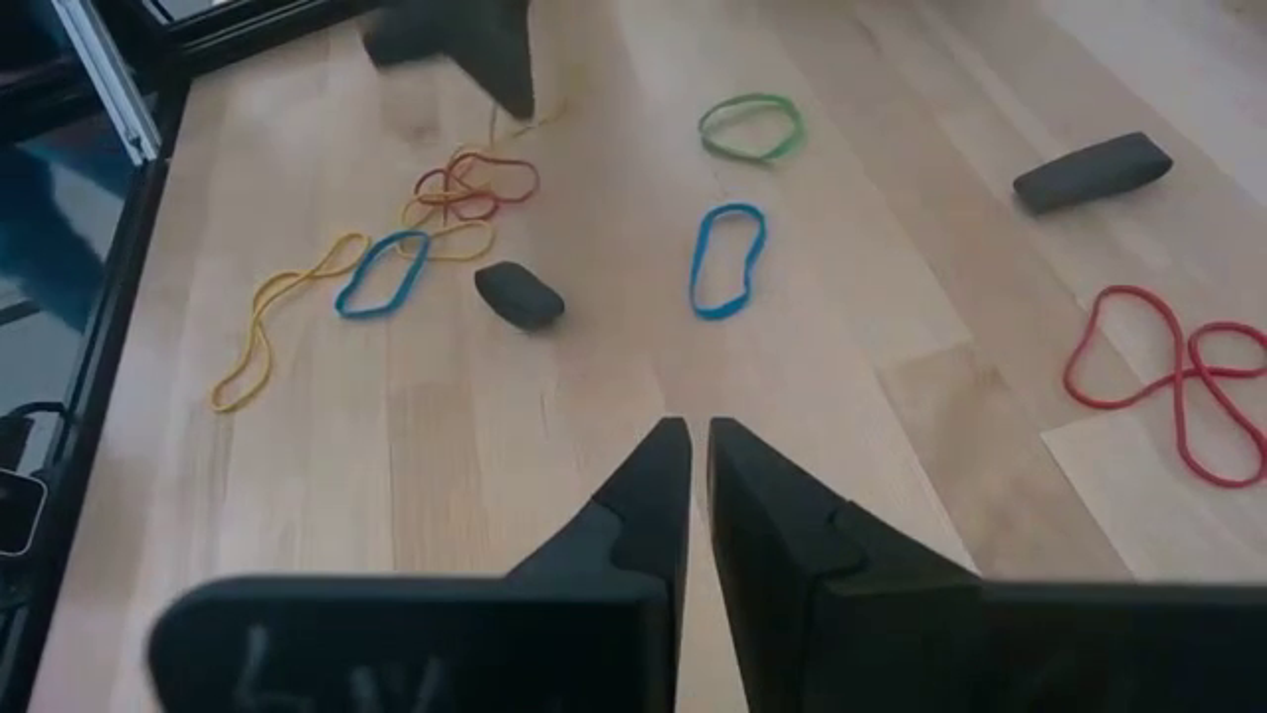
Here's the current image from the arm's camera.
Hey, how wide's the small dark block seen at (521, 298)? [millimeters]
28 millimeters, roughly.
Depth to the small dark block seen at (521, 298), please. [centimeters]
33.3 centimeters from the camera.
